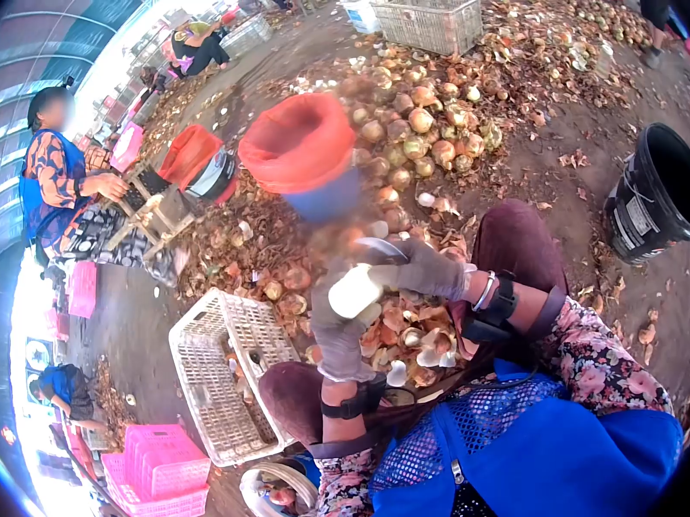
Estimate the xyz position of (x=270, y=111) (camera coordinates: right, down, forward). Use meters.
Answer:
(-0.243, -0.481, 0.749)

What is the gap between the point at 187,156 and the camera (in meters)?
0.944

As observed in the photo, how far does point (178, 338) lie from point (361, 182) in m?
0.887

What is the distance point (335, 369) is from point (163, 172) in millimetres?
1212

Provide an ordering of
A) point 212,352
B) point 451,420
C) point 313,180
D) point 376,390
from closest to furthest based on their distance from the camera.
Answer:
point 451,420, point 376,390, point 313,180, point 212,352

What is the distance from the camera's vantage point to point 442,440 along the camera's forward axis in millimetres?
234

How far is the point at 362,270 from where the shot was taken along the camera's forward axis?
0.337 metres

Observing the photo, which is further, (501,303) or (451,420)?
(501,303)

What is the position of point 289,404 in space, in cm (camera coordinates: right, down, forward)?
(-9.0, 24.2, 38.4)

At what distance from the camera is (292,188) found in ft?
2.331

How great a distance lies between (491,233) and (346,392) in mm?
324

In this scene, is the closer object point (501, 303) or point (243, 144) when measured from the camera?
point (501, 303)

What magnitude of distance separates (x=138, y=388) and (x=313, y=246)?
169.9 cm

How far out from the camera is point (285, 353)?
2.804 ft

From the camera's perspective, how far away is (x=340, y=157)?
0.682m

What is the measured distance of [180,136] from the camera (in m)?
1.023

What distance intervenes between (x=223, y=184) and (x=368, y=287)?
1.119m

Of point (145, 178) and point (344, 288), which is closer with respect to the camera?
point (344, 288)

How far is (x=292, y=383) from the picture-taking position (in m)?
0.406

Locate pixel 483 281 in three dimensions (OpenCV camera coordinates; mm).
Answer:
(171, 31, 297)

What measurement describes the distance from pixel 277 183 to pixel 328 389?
561 mm

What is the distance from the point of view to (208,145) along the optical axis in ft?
3.266

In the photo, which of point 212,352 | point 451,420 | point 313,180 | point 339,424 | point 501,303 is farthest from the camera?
point 212,352
